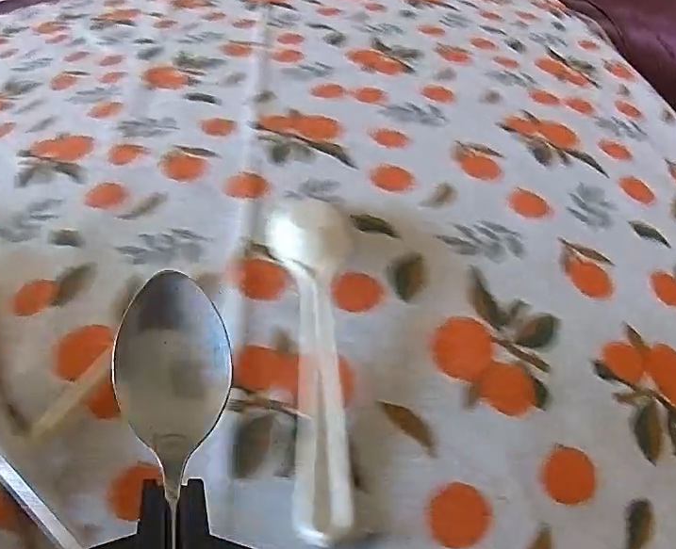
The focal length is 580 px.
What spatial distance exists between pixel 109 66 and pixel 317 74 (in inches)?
6.16

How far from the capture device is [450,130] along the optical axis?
314 mm

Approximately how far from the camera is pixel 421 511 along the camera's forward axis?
0.16 meters

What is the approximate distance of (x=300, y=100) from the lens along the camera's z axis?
335mm

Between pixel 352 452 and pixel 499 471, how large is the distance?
48mm

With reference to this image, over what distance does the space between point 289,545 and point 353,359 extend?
70 millimetres

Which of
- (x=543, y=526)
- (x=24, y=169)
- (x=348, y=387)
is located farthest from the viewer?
(x=24, y=169)

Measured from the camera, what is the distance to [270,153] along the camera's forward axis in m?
0.29

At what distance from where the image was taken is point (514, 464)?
0.568ft

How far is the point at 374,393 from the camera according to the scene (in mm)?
191

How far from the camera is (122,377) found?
129mm

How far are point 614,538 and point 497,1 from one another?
48.7 cm

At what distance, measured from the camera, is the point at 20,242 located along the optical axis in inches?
9.64

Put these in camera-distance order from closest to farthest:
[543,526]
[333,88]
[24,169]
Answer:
[543,526], [24,169], [333,88]

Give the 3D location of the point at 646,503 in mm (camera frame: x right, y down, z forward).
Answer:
(108, 68, 164)

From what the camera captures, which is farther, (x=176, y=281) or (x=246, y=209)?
(x=246, y=209)

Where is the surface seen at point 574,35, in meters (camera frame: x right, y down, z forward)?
(0.219, -0.210, 0.452)

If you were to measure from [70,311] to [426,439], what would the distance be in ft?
0.47

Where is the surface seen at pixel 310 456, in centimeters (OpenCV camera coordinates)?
(-0.7, 5.5, 17.0)

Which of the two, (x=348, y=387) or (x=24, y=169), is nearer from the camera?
(x=348, y=387)

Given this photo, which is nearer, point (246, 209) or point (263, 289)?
point (263, 289)

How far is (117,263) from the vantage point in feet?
0.77
